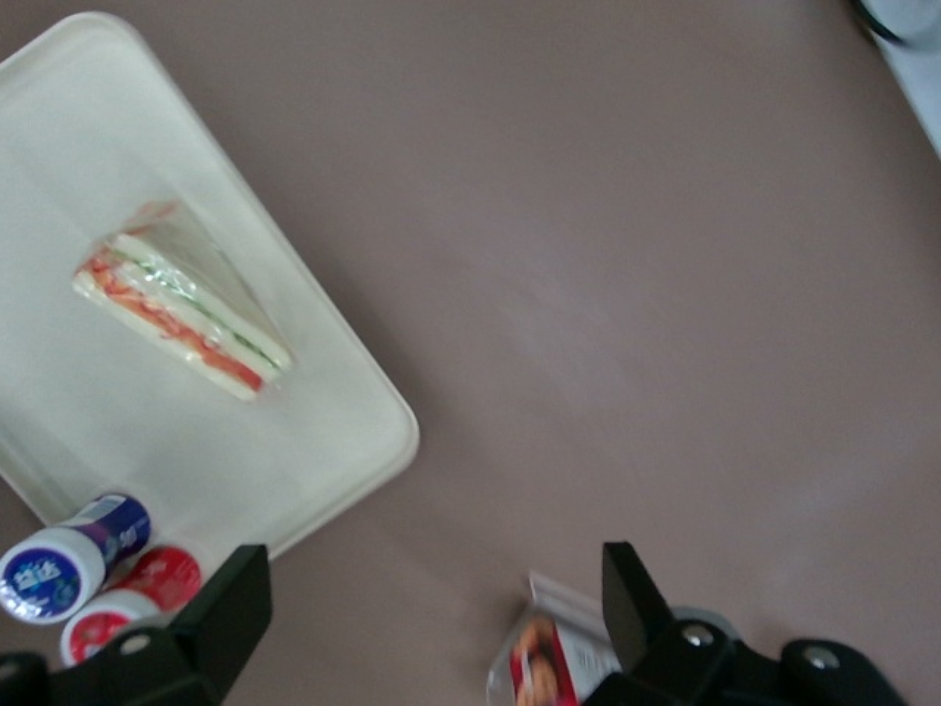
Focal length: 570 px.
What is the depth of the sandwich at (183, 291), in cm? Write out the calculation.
True size ≈ 12.9 cm
Opposite edges: (114, 234), (281, 373)
Size in pixels = √((281 - 114)² + (373 - 234)²) = 217 px
Depth = focal length × true size / size in pixels = 570 × 12.9 / 217 = 33.9 cm
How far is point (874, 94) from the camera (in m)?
0.43
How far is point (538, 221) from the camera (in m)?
0.42
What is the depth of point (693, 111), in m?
0.42
